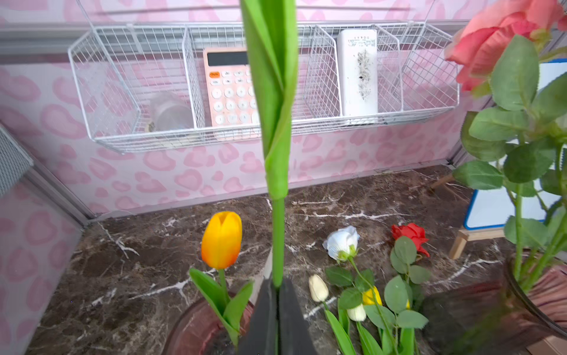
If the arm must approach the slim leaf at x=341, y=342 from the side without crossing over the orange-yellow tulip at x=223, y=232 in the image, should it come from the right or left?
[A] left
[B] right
B
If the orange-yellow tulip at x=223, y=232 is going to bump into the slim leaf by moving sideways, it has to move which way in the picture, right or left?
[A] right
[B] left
A
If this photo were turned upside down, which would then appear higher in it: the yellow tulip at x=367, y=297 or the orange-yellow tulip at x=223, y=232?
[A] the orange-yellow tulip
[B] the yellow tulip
B
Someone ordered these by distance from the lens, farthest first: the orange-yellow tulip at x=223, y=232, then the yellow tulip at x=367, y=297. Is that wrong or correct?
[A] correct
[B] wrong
B
